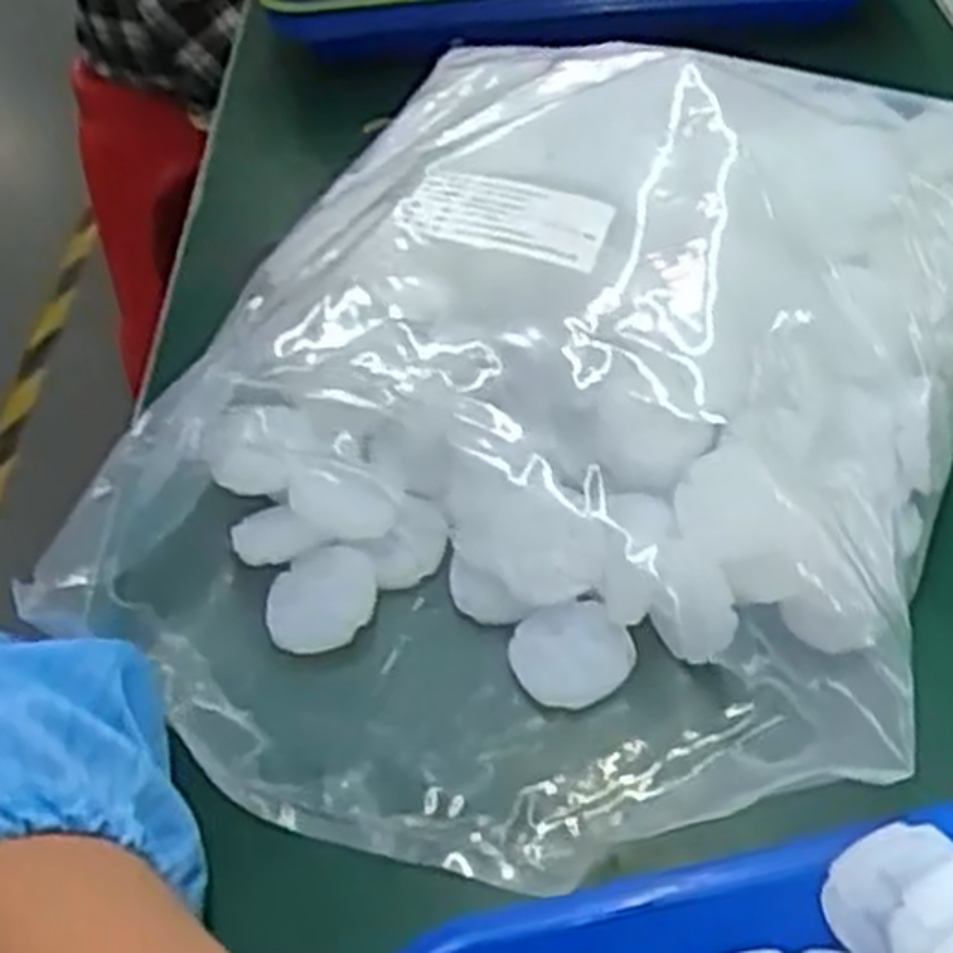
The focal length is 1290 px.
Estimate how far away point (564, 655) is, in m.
0.39
